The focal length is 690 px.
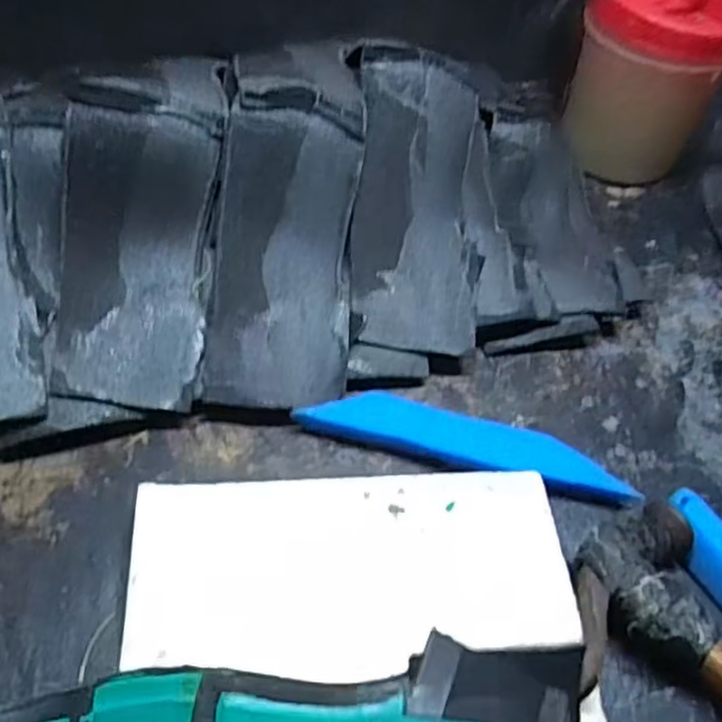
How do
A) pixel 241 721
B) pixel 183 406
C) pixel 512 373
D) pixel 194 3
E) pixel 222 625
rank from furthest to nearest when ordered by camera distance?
pixel 194 3, pixel 512 373, pixel 183 406, pixel 222 625, pixel 241 721

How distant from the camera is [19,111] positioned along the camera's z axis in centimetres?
41.4

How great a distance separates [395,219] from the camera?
45.0 centimetres

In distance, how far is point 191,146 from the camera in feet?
1.341

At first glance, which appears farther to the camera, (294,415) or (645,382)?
(645,382)

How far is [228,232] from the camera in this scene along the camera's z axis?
417 mm

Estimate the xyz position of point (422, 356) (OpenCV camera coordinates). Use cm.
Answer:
(3.9, -0.3, 44.1)

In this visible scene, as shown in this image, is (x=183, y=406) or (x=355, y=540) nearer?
(x=355, y=540)

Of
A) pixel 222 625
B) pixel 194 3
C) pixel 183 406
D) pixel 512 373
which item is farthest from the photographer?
pixel 194 3

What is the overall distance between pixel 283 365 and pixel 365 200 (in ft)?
0.394

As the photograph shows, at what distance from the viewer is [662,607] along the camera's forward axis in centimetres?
33.5

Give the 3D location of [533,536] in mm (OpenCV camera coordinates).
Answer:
(92, 93, 369)

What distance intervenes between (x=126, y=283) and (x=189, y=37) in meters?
0.283

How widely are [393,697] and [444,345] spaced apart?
0.219m

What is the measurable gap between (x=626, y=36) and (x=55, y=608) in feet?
1.708

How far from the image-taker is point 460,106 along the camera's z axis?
0.455 metres

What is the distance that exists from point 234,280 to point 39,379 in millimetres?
123

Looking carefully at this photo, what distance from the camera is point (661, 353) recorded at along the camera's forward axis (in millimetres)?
484

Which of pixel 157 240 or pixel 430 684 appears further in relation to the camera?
pixel 157 240

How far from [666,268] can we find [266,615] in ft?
1.292

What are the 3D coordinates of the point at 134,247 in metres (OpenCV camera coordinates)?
(-0.137, -0.069, 0.419)

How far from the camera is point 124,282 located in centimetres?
41.7

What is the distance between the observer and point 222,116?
411 mm
